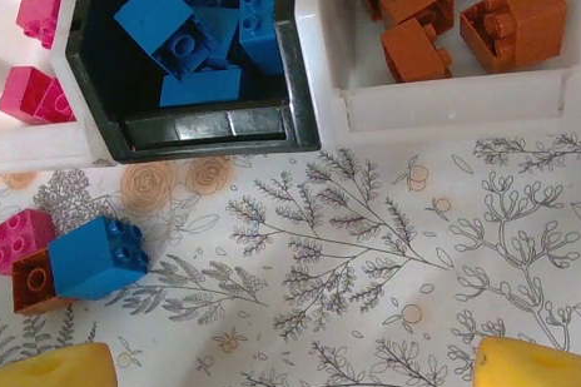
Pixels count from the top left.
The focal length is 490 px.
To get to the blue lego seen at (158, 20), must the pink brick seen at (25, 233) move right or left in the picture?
Right
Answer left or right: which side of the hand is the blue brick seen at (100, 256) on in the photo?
Left
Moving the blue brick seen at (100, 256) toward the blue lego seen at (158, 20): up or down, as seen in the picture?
Up
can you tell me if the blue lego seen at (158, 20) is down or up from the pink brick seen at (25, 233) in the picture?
Up
